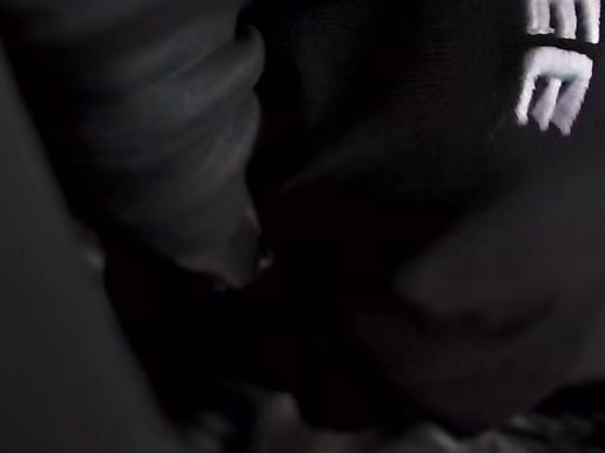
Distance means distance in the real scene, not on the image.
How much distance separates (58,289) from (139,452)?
44mm

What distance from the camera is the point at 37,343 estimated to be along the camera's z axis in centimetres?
6.6

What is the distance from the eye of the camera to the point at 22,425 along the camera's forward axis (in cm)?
7.1

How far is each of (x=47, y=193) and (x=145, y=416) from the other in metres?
0.066

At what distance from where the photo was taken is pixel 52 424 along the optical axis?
7.5 cm

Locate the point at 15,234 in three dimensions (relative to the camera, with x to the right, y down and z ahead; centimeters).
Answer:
(-4.8, 0.1, 6.0)

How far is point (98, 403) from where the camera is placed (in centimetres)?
7.0

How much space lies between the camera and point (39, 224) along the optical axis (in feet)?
0.206

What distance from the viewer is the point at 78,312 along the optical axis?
68 mm

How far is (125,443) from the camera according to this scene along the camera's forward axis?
0.076m

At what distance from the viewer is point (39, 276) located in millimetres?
62

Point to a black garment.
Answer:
[454,194]

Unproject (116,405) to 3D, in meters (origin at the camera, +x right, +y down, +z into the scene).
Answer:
(-0.040, 0.039, 0.075)
